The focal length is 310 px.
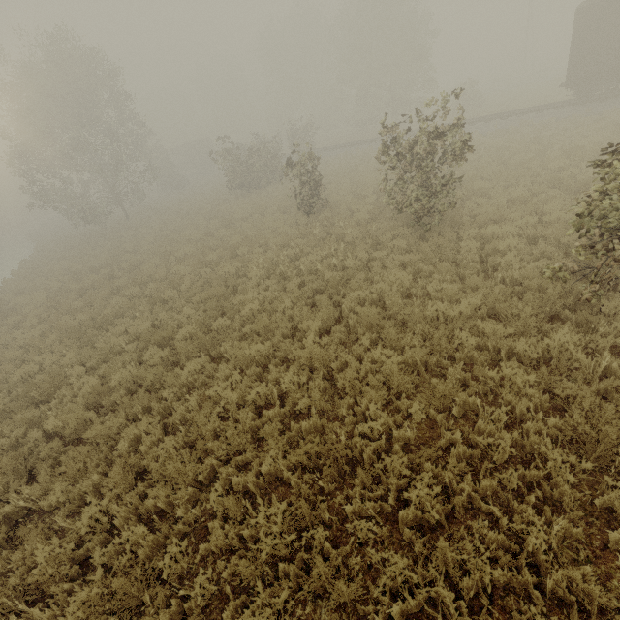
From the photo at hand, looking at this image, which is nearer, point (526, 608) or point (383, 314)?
point (526, 608)

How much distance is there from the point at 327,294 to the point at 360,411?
14.1 feet

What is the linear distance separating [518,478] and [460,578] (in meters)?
1.59

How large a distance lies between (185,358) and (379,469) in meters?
5.91

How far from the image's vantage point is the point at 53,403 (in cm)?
829

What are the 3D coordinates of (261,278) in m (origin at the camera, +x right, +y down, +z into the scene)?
(-1.79, -1.15, 11.34)

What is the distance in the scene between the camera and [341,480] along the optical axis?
190 inches

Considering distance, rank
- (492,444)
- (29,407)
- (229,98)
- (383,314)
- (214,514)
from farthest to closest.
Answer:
(229,98) > (29,407) > (383,314) > (214,514) > (492,444)

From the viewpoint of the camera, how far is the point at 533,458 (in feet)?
14.4

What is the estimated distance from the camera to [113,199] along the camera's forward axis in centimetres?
3012

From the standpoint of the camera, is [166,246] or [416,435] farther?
[166,246]

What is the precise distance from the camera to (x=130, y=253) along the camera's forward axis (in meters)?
20.0

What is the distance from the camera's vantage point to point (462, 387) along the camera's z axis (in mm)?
5676

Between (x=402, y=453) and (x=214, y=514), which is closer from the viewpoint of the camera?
(x=402, y=453)

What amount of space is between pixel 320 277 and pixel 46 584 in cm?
857

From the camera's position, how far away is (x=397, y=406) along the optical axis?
5.61 metres

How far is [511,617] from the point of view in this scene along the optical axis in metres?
3.24

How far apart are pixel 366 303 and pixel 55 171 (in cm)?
3019

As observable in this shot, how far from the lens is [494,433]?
4.57 metres

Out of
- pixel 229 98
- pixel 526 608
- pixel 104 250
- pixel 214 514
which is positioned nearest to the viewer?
pixel 526 608

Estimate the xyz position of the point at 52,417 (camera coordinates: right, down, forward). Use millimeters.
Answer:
(-6135, 2553, 7395)
